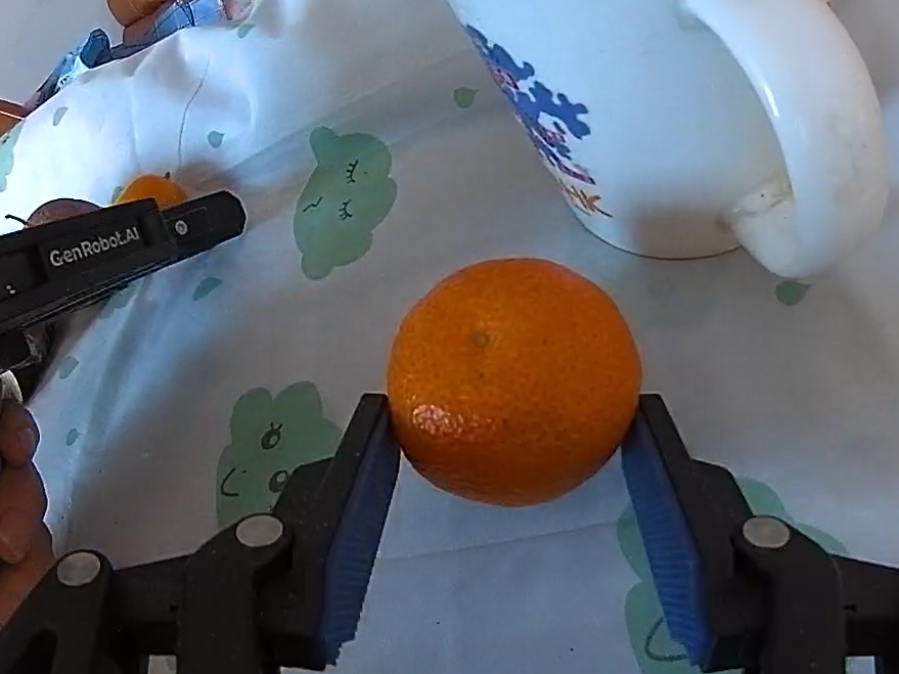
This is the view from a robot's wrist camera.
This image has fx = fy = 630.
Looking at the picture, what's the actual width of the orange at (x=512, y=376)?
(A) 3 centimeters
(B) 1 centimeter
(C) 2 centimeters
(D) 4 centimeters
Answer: D
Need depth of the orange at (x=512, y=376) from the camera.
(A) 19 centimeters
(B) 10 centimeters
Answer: B
